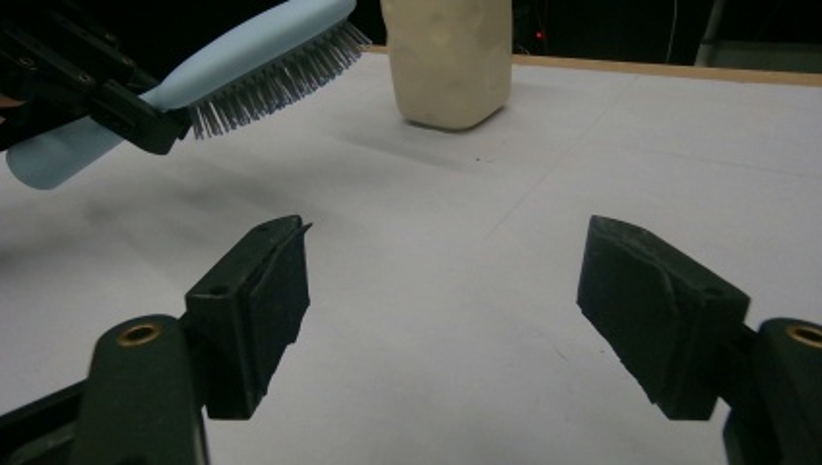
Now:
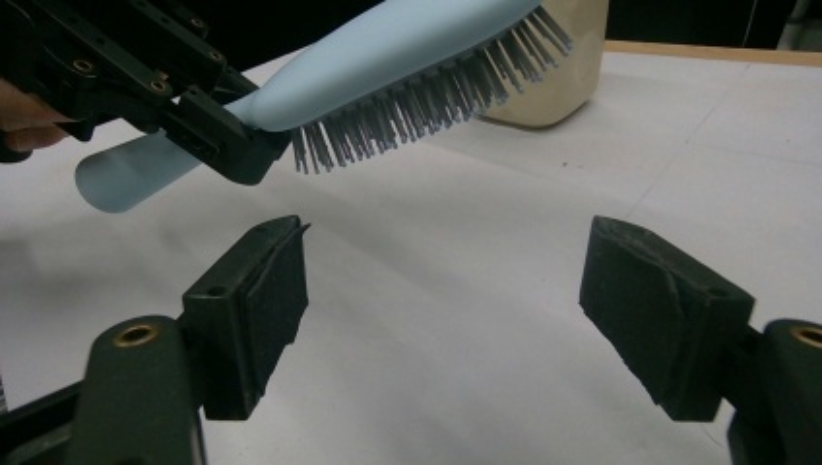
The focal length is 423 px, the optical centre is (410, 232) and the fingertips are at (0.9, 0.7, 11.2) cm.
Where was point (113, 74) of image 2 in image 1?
[48, 69]
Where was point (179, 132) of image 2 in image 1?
[102, 113]
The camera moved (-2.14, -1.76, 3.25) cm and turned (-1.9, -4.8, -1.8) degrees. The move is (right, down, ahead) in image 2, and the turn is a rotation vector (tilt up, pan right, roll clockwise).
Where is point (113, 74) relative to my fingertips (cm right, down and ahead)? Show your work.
Match in image 1: (48, 69)
Lens distortion: small, but the parallax is too slight for a reliable depth
Depth by eye: about 14.5 cm
Right of the camera = (x - centre x) * depth / focal length = (113 - 410) * 14.5 / 423 = -10.2 cm
Down from the camera = (y - centre y) * depth / focal length = (74 - 232) * 14.5 / 423 = -5.4 cm
From the fingertips = (right, down, depth) - fingertips = (-10.2, -5.4, 14.5) - (0.9, 0.7, 11.2) = (-11.1, -6.1, 3.3) cm
Between the fingers? no
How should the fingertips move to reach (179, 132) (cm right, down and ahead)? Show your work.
Match in image 1: (102, 113)
Lens distortion: too large to triangulate
Depth by eye: about 16.2 cm
Right of the camera = (x - centre x) * depth / focal length = (179 - 410) * 16.2 / 423 = -8.8 cm
Down from the camera = (y - centre y) * depth / focal length = (132 - 232) * 16.2 / 423 = -3.8 cm
From the fingertips = (right, down, depth) - fingertips = (-8.8, -3.8, 16.2) - (0.9, 0.7, 11.2) = (-9.7, -4.5, 5.0) cm
Between the fingers? no
